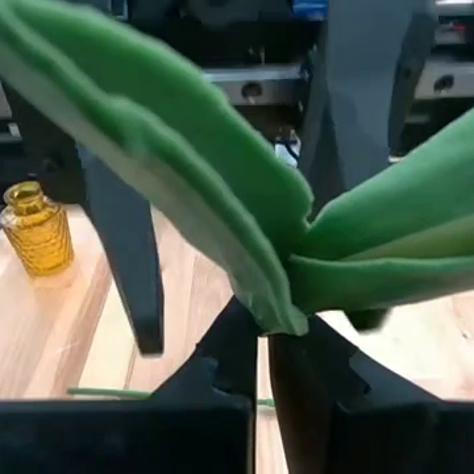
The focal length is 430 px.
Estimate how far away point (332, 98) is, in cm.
10.1
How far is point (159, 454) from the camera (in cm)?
3.6
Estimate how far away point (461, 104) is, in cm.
14.3
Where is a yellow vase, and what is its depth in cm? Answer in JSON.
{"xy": [33, 217], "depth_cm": 47.6}
